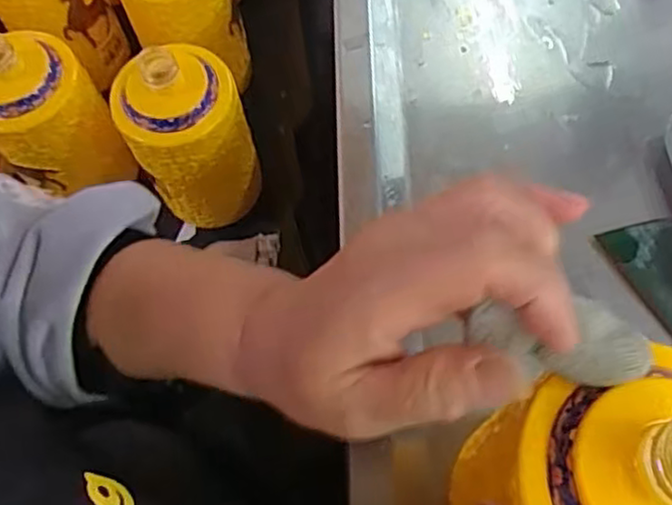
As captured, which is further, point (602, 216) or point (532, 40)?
point (532, 40)

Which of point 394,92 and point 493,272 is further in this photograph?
point 394,92

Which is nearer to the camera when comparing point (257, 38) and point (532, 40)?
point (532, 40)

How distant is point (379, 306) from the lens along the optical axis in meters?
0.21

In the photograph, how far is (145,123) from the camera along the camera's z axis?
18.78 inches

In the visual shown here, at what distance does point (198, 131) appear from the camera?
0.48 m

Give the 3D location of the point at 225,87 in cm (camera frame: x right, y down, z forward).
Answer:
(-7.9, -11.8, 49.2)

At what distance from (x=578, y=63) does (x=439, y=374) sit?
336 millimetres

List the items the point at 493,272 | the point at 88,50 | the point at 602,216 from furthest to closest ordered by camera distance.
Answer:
the point at 88,50 → the point at 602,216 → the point at 493,272

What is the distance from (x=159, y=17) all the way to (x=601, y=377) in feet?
1.48

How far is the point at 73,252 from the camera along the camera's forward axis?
0.31 meters

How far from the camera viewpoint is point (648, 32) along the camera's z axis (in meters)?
0.48

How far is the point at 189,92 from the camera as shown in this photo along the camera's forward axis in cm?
47.5

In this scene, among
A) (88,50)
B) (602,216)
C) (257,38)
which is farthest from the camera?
(257,38)

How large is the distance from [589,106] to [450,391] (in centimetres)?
31.2

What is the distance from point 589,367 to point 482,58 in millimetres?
314

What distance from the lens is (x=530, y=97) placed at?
1.506ft

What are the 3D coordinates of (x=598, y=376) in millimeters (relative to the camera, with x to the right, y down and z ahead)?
(83, 39, 211)

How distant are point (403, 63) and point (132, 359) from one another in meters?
0.28

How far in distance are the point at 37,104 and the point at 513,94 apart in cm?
33.2

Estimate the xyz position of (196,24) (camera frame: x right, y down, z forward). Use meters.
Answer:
(-0.111, -0.182, 0.549)

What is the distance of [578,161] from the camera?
439mm

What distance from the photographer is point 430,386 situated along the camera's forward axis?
210 mm
